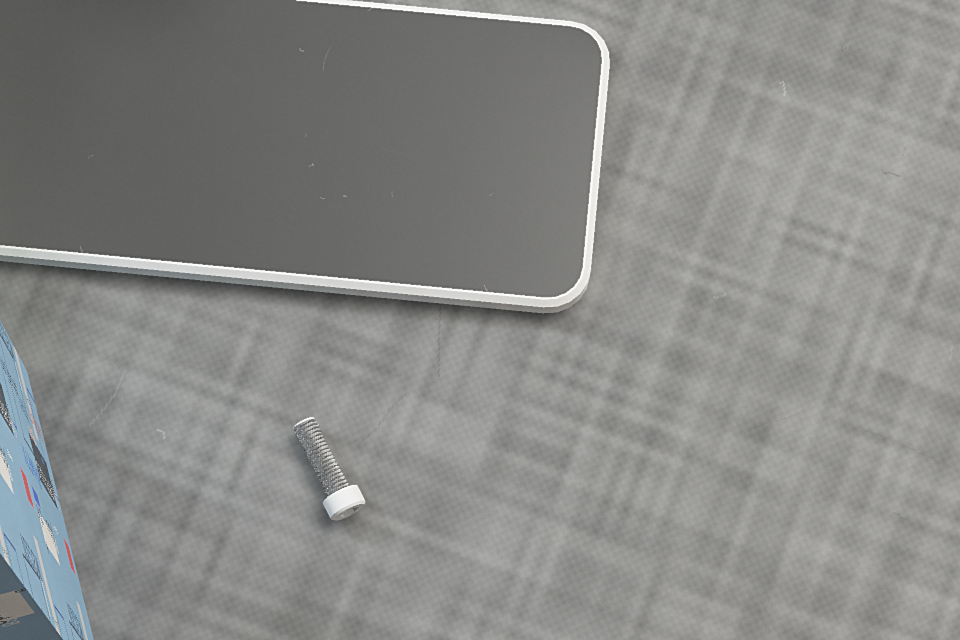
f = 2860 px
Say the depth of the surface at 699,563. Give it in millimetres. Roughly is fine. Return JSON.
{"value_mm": 685}
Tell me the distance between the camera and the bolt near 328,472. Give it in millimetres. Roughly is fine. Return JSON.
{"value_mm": 683}
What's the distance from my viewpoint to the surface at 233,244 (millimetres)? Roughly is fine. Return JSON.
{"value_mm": 699}
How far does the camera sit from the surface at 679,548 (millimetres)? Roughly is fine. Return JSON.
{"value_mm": 686}
